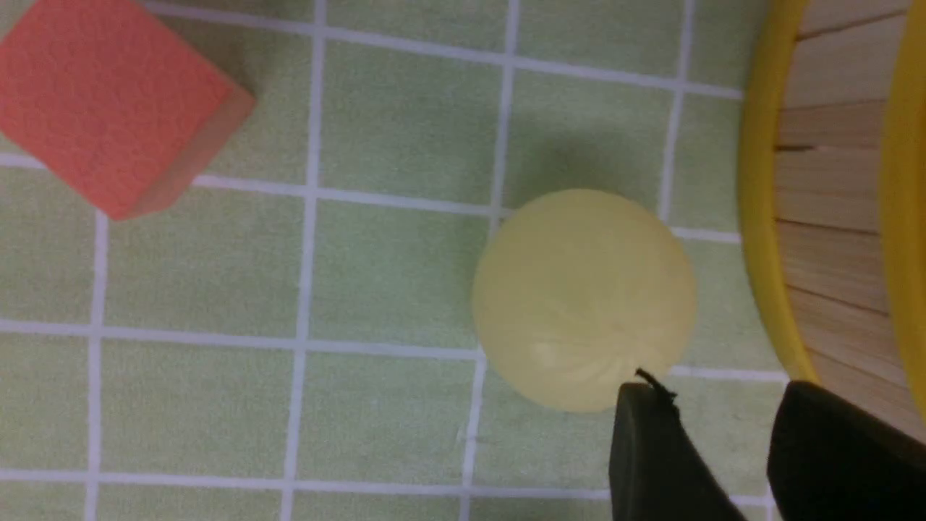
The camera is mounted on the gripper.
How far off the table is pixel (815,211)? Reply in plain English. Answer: Measured up from the table, pixel (815,211) is at 3.0 centimeters.
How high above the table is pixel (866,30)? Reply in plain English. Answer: Measured up from the table, pixel (866,30) is at 3.8 centimeters.
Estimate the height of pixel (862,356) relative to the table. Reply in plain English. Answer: Pixel (862,356) is 3.8 centimeters above the table.
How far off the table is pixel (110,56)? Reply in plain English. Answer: Measured up from the table, pixel (110,56) is at 3.6 centimeters.
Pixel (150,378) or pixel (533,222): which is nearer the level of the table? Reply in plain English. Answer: The one that's lower is pixel (150,378).
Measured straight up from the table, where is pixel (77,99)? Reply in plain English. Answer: Pixel (77,99) is 3.6 centimeters above the table.
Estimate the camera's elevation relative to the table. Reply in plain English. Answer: The camera is 17.3 centimeters above the table.
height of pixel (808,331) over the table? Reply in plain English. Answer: Pixel (808,331) is 1.8 centimeters above the table.
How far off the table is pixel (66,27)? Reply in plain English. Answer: Relative to the table, the height of pixel (66,27) is 3.6 centimeters.
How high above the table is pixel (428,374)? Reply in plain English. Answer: Measured up from the table, pixel (428,374) is at 0.0 centimeters.
